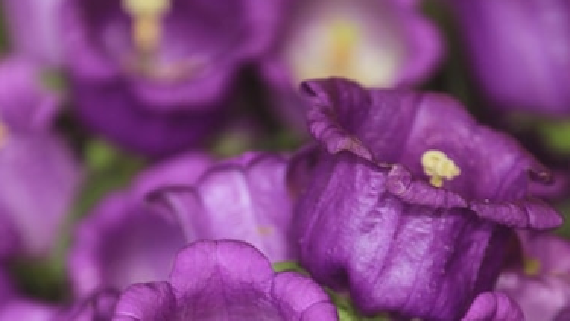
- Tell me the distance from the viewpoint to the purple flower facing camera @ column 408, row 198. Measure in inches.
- approx. 16.5 in
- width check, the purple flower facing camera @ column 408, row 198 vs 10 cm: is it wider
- no
